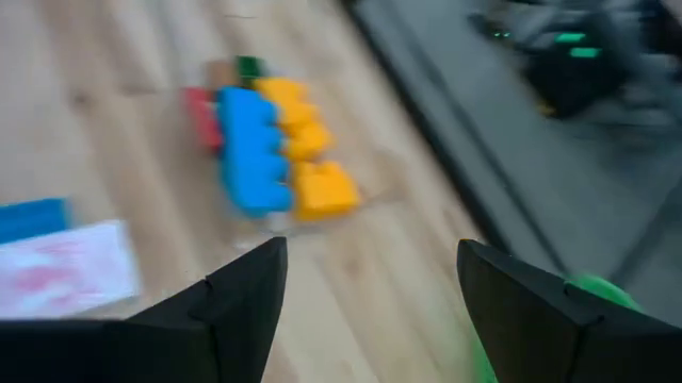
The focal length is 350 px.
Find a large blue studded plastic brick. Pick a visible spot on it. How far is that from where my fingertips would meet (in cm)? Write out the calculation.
Where the fingertips would meet: pixel (375, 251), depth: about 10.9 cm
Large blue studded plastic brick: pixel (254, 166), depth: about 31.9 cm
Ahead = object depth - fingertip depth = 31.9 - 10.9 = 21.0 cm
Right of the fingertips: about -9.1 cm
Down from the fingertips: about -4.2 cm
Distance = sqrt(ahead^2 + right^2 + down^2) = sqrt(21.0^2 + (-9.1)^2 + (-4.2)^2) = 23.3 cm
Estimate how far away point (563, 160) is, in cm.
242.1
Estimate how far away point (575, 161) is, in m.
2.489
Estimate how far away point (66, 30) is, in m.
0.358
